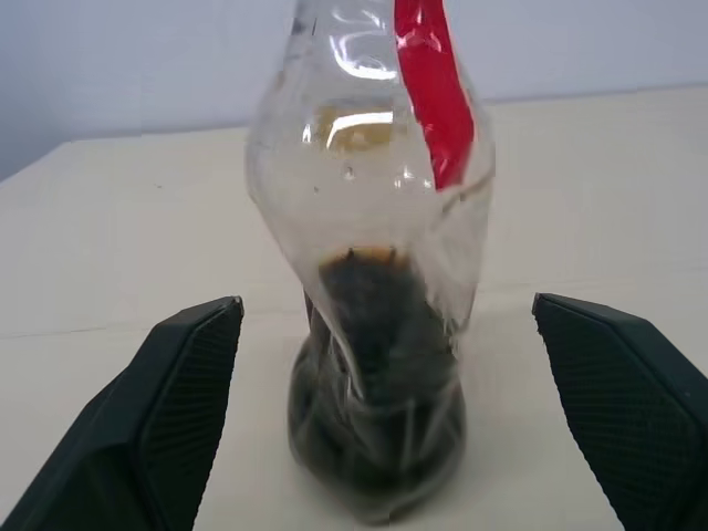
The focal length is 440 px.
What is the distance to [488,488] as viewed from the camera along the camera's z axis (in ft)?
0.44

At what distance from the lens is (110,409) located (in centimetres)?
6.1

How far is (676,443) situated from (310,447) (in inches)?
4.06

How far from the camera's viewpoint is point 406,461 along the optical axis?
0.429ft

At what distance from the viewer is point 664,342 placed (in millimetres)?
71

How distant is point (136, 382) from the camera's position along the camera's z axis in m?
0.07

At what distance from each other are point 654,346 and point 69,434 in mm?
87

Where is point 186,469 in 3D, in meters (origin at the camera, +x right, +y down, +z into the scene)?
(-0.026, 0.032, 0.068)

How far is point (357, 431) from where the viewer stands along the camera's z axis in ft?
0.42

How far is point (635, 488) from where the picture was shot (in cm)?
6.8

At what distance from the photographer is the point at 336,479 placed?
0.441ft

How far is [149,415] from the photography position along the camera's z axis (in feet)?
0.20

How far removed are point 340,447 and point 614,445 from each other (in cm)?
8.0

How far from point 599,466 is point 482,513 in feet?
0.20

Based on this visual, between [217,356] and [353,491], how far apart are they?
0.07 meters

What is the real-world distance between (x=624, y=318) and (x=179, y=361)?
75 millimetres

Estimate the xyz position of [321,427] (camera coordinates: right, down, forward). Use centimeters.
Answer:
(-1.1, 5.0, 13.7)

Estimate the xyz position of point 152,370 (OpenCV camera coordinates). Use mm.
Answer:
(-31, 16, 67)
